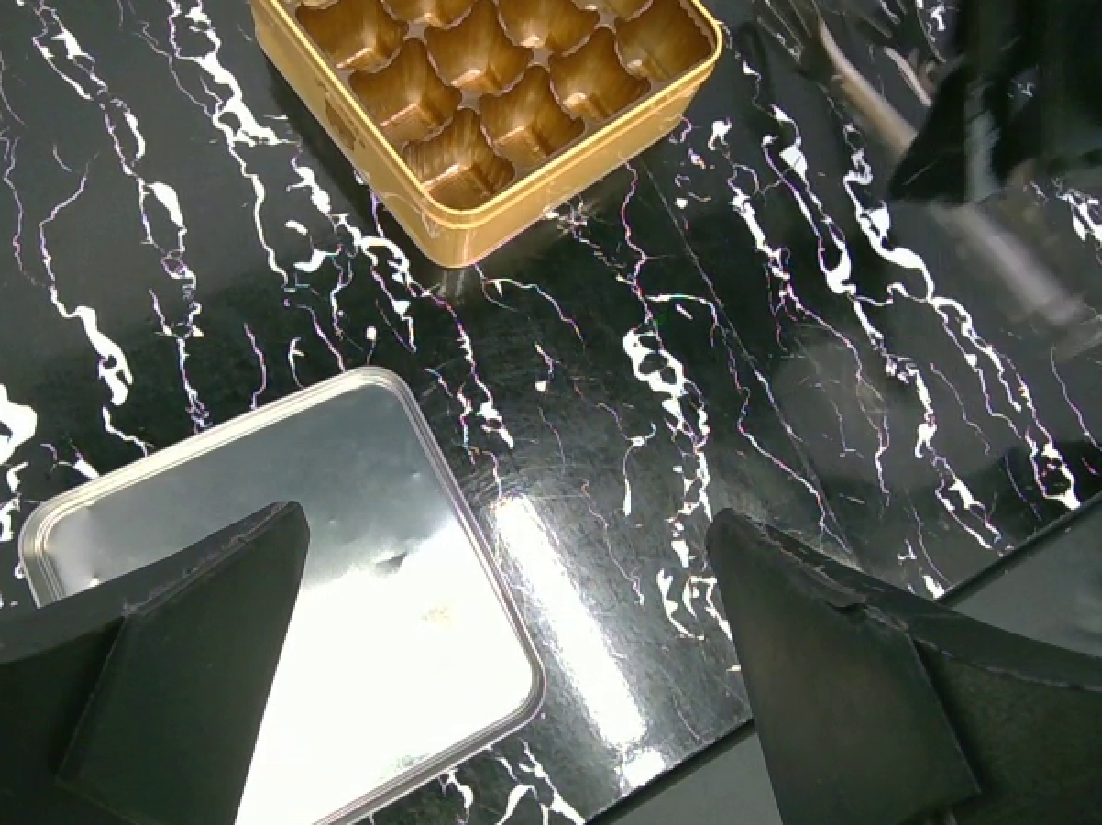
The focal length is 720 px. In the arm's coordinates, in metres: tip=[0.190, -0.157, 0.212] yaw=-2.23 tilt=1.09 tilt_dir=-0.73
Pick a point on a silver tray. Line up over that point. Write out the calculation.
Silver tray: pixel (411, 670)
Where the gripper would land: (447, 562)
Gap right in the image ≈ -0.016 m
Gap up in the image ≈ -0.050 m
Image right, in the arm's axes = (cos(yaw), sin(yaw)) = (cos(-2.23), sin(-2.23)) = (-0.612, -0.790)
Image up, in the arm's axes = (-sin(yaw), cos(yaw)) = (0.790, -0.612)
Move = gap right * image right + gap up * image up = -0.016 * (-0.612, -0.790) + (-0.050) * (0.790, -0.612) = (-0.030, 0.043) m
New position = tip + move = (0.190, -0.157) + (-0.030, 0.043) = (0.160, -0.114) m
Distance to move = sqrt((-0.030)^2 + 0.043^2) = 0.052 m
Lined up before moving (within 0.02 m)? 0.052 >= 0.02, so no
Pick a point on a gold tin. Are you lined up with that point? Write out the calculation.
Gold tin: pixel (475, 105)
Where the gripper would land: (447, 562)
Gap right in the image ≈ 0.002 m
Gap up in the image ≈ 0.209 m
Image right, in the arm's axes = (cos(yaw), sin(yaw)) = (cos(-2.23), sin(-2.23)) = (-0.612, -0.790)
Image up, in the arm's axes = (-sin(yaw), cos(yaw)) = (0.790, -0.612)
Move = gap right * image right + gap up * image up = 0.002 * (-0.612, -0.790) + 0.209 * (0.790, -0.612) = (0.164, -0.129) m
New position = tip + move = (0.190, -0.157) + (0.164, -0.129) = (0.354, -0.286) m
Distance to move = sqrt(0.164^2 + (-0.129)^2) = 0.209 m
Lined up (within 0.02 m)? 0.209 >= 0.02, so no
